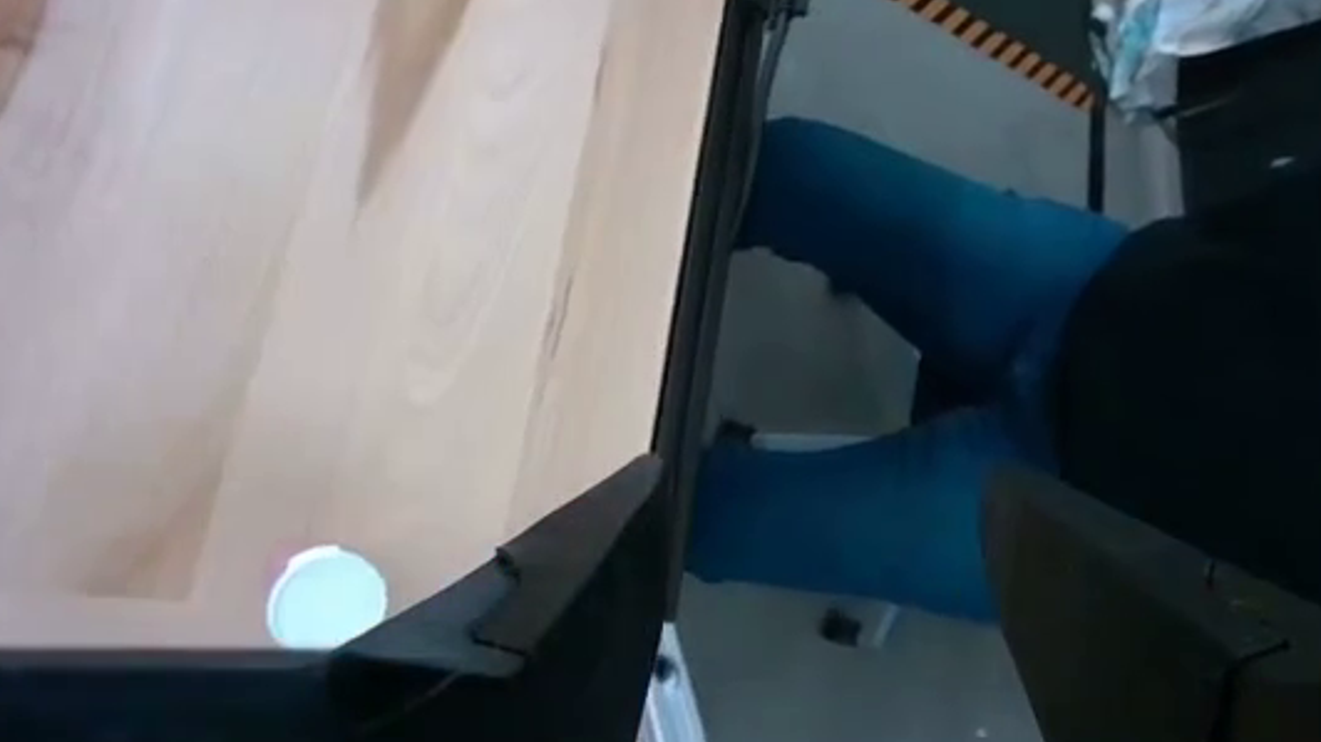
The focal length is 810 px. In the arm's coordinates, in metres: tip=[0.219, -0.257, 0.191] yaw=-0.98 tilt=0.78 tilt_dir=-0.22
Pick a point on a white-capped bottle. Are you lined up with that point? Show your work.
White-capped bottle: at (329, 594)
Spot straight below the gripper: (440, 488)
Offset right in the picture ~ -0.042 m
Offset up in the picture ~ -0.027 m
Picture right, in the arm's axes = (cos(yaw), sin(yaw)) = (cos(-0.98), sin(-0.98)) = (0.557, -0.830)
Picture up, in the arm's axes = (-sin(yaw), cos(yaw)) = (0.830, 0.557)
Move = offset right * picture right + offset up * picture up = -0.042 * (0.557, -0.830) + (-0.027) * (0.830, 0.557) = (-0.046, 0.020) m
Goal = tip + move = (0.219, -0.257) + (-0.046, 0.020) = (0.173, -0.237) m
Distance to move = sqrt((-0.046)**2 + 0.020**2) = 0.050 m
Lined up (within 0.02 m)? 0.050 >= 0.02, so no
